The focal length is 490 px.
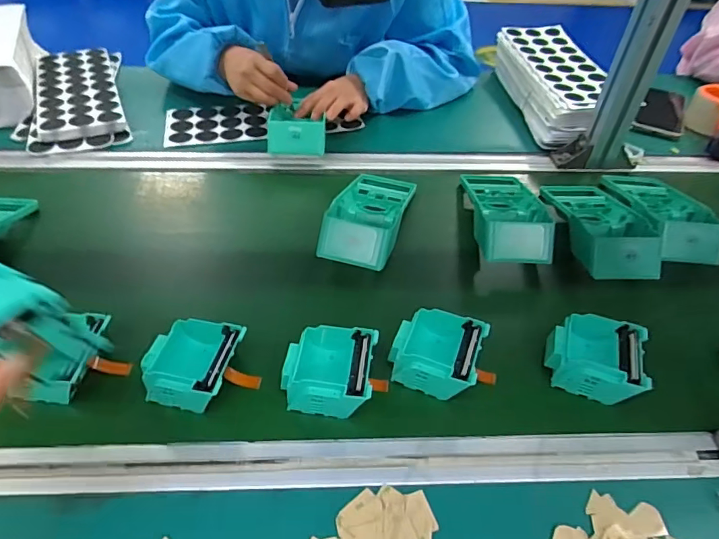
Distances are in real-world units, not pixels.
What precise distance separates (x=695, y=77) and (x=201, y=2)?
90.6 centimetres

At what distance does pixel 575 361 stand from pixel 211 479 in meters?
0.327

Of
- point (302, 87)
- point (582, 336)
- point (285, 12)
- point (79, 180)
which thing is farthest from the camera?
point (302, 87)

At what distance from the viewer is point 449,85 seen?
2.693ft

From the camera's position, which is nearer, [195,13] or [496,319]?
[496,319]

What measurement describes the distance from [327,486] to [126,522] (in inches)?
5.85

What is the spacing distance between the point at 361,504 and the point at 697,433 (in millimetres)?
300

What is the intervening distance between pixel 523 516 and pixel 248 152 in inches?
22.27

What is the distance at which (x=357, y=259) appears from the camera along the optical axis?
54.1 centimetres

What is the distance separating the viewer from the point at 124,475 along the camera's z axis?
0.384m

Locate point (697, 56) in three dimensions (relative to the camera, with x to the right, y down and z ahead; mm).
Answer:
(636, -399, 921)

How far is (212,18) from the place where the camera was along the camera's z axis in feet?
2.623

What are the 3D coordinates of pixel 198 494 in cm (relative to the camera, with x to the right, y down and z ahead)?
(-12.3, 17.3, 37.6)

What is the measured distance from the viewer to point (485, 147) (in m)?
0.806

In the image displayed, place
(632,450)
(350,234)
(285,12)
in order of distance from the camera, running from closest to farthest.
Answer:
(632,450) < (350,234) < (285,12)

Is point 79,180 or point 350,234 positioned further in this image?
point 79,180

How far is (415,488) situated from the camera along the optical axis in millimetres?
389

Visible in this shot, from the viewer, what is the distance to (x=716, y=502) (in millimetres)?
379

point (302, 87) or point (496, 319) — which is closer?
point (496, 319)

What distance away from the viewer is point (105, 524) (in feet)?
1.173

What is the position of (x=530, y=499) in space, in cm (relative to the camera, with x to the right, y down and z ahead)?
(13.4, 18.1, 38.5)

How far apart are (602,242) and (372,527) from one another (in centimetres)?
37.8

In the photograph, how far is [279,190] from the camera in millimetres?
741
